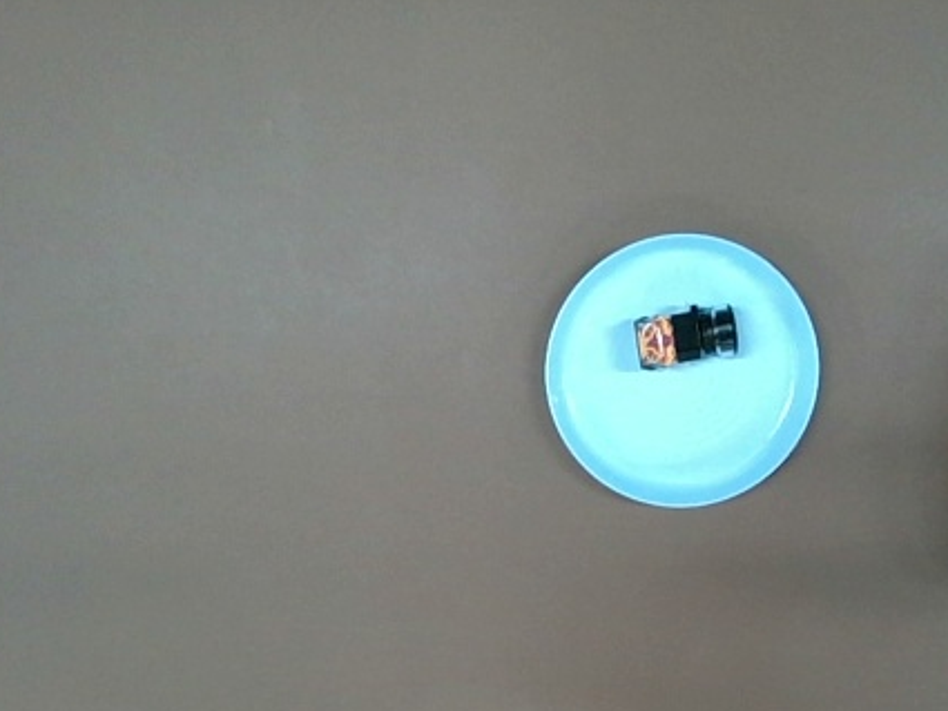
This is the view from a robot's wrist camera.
Give your best guess for how wide the light blue plate is. Give it in millimeters.
186 mm.
Can you tell how far the light blue plate is from the camera? Give it in millimeters.
610 mm.
